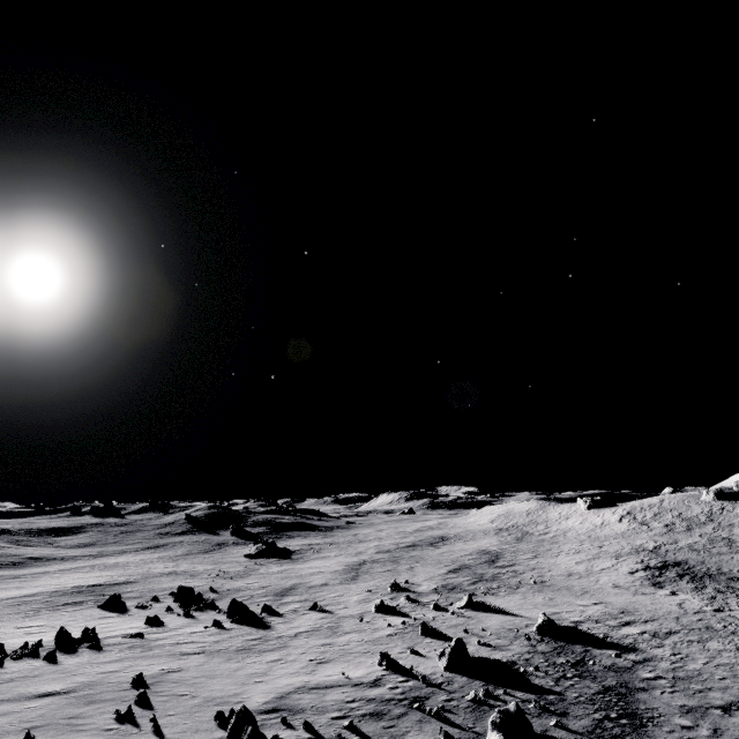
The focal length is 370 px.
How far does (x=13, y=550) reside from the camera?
71.0 meters

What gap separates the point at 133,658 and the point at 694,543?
6090cm

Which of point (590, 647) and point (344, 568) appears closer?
point (590, 647)

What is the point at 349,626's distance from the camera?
79.9 ft

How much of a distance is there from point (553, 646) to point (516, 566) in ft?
85.5

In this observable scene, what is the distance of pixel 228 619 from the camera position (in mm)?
27141

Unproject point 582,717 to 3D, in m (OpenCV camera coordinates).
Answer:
(7.63, 12.47, 13.23)

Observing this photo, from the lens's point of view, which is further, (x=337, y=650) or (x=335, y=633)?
(x=335, y=633)

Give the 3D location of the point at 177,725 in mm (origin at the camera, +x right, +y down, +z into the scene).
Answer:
(-5927, 10981, 11391)

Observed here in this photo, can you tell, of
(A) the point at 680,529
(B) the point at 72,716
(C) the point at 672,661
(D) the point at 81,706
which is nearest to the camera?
(B) the point at 72,716

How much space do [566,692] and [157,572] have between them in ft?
175

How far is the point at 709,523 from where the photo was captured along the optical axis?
54656 mm

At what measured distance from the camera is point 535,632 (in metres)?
21.8

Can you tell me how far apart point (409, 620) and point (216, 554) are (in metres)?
56.3

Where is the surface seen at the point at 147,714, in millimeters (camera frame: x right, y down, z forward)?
(-7242, 11230, 12039)

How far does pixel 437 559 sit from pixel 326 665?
38084 millimetres

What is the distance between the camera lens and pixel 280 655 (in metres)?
18.6

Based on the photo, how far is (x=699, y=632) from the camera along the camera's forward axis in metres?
21.7

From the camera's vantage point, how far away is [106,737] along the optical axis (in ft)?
34.4

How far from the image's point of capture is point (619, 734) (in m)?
12.2

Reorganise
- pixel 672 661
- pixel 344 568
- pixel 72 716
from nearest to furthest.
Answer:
1. pixel 72 716
2. pixel 672 661
3. pixel 344 568

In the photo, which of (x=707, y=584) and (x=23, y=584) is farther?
(x=23, y=584)

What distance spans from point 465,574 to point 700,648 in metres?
23.8
